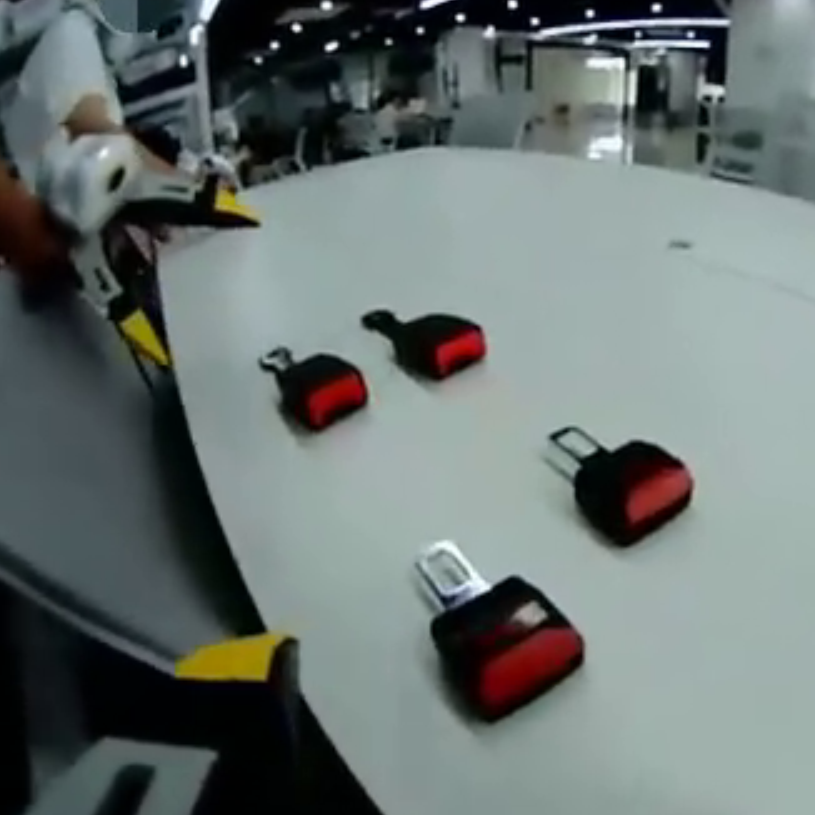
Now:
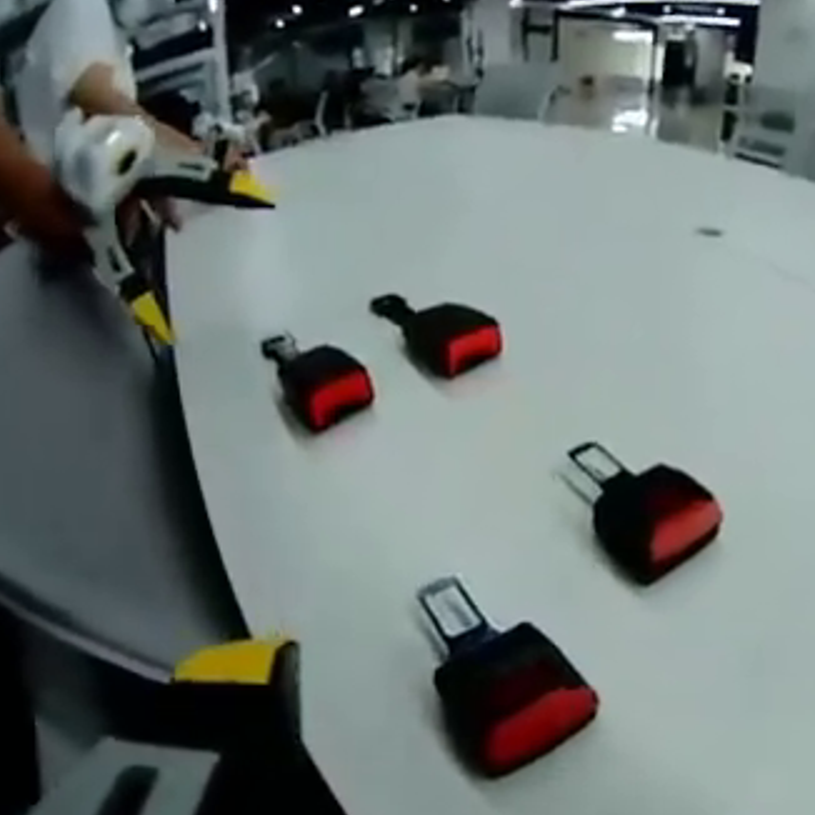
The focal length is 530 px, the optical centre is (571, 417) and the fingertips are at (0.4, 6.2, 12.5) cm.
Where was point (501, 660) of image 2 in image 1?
[492, 609]
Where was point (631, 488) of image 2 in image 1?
[608, 464]
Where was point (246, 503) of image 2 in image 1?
[252, 495]
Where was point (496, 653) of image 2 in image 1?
[487, 604]
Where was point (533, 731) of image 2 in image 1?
[524, 671]
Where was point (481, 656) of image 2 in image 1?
[473, 607]
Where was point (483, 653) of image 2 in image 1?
[475, 604]
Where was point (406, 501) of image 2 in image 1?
[401, 486]
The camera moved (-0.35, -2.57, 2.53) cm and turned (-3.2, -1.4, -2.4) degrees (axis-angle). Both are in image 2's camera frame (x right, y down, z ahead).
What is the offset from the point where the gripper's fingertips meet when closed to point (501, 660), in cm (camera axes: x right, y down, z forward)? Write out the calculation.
In image 1: (492, 609)
Lens distortion: too large to triangulate
Depth by eye ≈ 18.0 cm
Right of the camera ≈ -2.6 cm
Down from the camera ≈ 9.0 cm
Offset = (right, down, depth) − fingertips = (-2.6, 9.0, 18.0) − (0.4, 6.2, 12.5) = (-3.0, 2.8, 5.5) cm
Would the fingertips close on that exact spot? no
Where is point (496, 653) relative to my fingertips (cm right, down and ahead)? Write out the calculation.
In image 1: (487, 604)
Lens distortion: too large to triangulate
Depth by eye ≈ 18.2 cm
Right of the camera ≈ -2.8 cm
Down from the camera ≈ 8.8 cm
Offset = (right, down, depth) − fingertips = (-2.8, 8.8, 18.2) − (0.4, 6.2, 12.5) = (-3.2, 2.6, 5.7) cm
Would the fingertips close on that exact spot? no
